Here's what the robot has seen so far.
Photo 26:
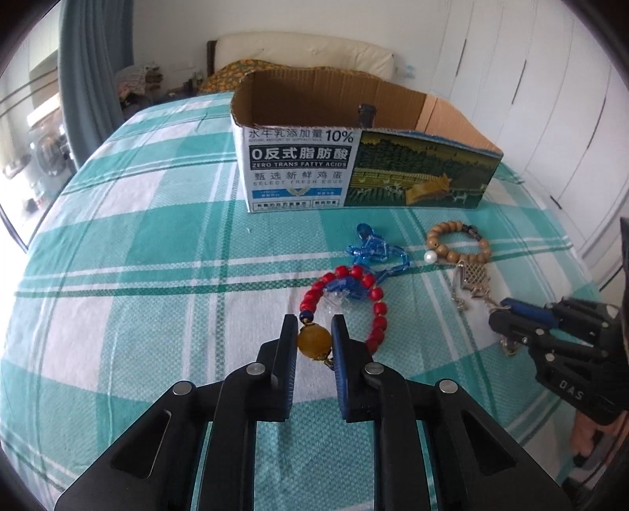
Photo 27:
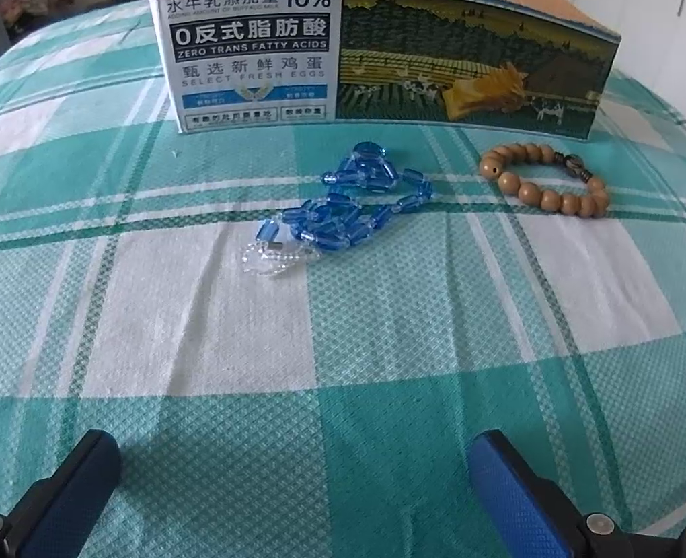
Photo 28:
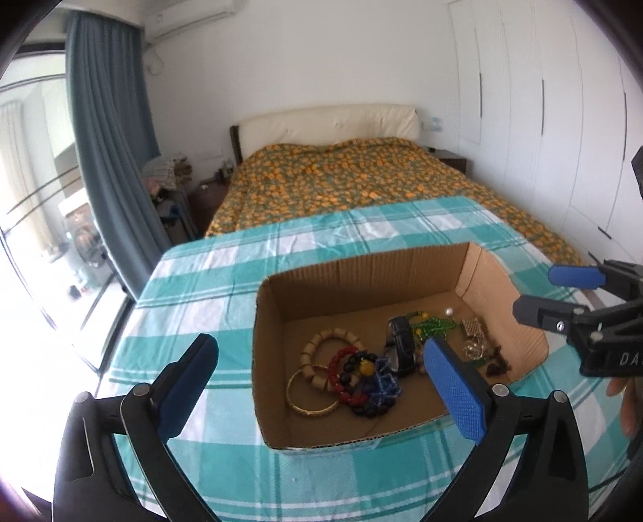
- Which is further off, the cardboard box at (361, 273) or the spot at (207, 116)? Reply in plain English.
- Between the spot at (207, 116) and the cardboard box at (361, 273), the one that lies farther from the camera is the spot at (207, 116).
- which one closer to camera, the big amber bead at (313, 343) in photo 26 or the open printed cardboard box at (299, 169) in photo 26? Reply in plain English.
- When the big amber bead at (313, 343) in photo 26 and the open printed cardboard box at (299, 169) in photo 26 are compared by distance to the camera, the closer is the big amber bead.
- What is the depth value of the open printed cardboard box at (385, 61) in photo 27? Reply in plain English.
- In camera coordinates, the open printed cardboard box at (385, 61) in photo 27 has a depth of 7.7 in.
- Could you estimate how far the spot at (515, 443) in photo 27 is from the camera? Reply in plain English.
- The distance between the lens and the spot at (515, 443) in photo 27 is 4.5 in.
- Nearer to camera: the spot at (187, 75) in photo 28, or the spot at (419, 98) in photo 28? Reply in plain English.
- For the spot at (187, 75) in photo 28 versus the spot at (419, 98) in photo 28, closer to the camera is the spot at (187, 75) in photo 28.
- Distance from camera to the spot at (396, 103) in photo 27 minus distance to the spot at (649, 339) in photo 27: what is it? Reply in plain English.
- Seen from the camera, the spot at (396, 103) in photo 27 lies further off than the spot at (649, 339) in photo 27 by about 2.9 in.
